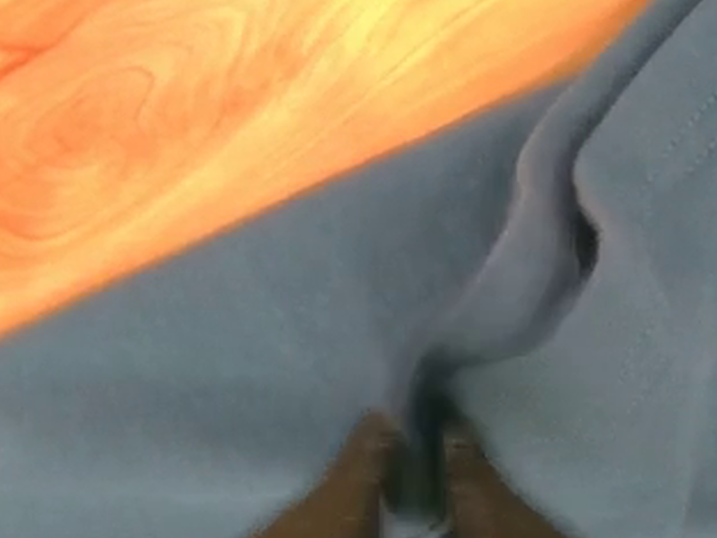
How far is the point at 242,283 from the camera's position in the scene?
0.683ft

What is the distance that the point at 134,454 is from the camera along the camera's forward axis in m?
0.218

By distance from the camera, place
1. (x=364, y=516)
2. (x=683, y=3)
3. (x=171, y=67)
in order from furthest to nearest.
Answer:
1. (x=171, y=67)
2. (x=683, y=3)
3. (x=364, y=516)

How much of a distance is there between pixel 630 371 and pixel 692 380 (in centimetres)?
1.4

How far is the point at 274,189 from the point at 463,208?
0.140 feet

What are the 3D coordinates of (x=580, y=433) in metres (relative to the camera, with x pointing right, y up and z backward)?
(0.047, -0.035, -0.185)

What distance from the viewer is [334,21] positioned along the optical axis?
0.640 ft

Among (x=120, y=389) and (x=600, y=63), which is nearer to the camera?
(x=600, y=63)

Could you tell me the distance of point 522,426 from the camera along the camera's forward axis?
0.184m

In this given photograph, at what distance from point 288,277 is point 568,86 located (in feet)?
0.244

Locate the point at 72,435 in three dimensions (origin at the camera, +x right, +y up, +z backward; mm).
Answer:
(-69, -41, -221)

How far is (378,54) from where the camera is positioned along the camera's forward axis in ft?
0.638

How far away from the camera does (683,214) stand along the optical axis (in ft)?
0.596

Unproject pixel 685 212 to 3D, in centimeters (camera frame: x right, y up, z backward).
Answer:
(6.8, 1.2, -18.2)

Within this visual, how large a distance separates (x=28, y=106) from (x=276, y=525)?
0.485ft

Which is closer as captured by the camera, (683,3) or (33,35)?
(683,3)

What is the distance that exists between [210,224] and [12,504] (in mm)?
90

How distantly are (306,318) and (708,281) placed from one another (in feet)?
0.290

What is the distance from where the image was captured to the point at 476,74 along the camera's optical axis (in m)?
0.191

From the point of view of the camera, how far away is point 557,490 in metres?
0.186

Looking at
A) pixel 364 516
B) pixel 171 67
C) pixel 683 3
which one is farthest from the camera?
pixel 171 67

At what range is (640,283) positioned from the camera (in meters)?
0.183
